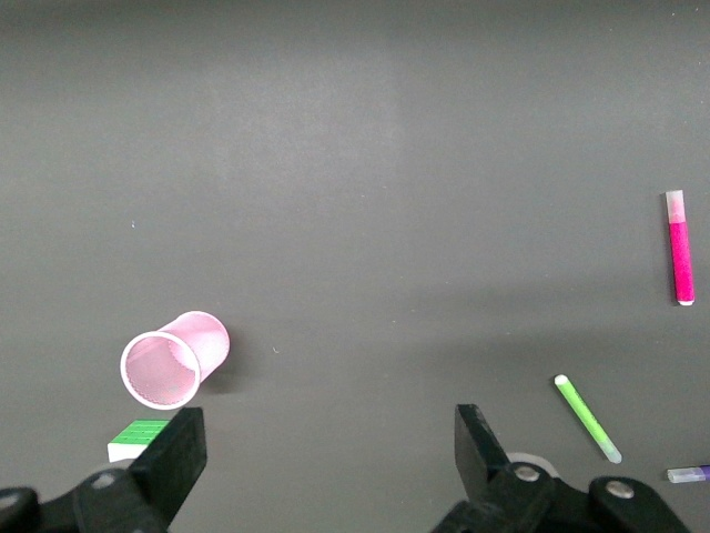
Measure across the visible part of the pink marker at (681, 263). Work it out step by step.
Physical span ≈ 13.0 cm
Edges: (674, 191), (686, 304)
Apparent span = √((686 − 674)² + (304 − 191)²) = 114 px
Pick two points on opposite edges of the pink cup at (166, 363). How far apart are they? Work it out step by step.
Physical span ≈ 12.6 cm
Edges: (134, 396), (213, 317)
Apparent span = √((213 − 134)² + (396 − 317)²) = 112 px
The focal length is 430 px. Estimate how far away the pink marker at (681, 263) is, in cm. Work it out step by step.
Depth = focal length × physical span / apparent span = 430 × 13.0 / 114 = 49.0 cm
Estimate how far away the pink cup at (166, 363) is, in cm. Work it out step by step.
Depth = focal length × physical span / apparent span = 430 × 12.6 / 112 = 48.4 cm
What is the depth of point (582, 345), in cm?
51.6
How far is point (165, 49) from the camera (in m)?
0.500
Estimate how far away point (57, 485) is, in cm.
61.8
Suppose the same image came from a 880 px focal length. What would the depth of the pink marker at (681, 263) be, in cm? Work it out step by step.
Depth = focal length × physical span / apparent span = 880 × 13.0 / 114 = 100.4 cm
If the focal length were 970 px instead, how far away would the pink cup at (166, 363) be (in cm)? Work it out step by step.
Depth = focal length × physical span / apparent span = 970 × 12.6 / 112 = 109.1 cm
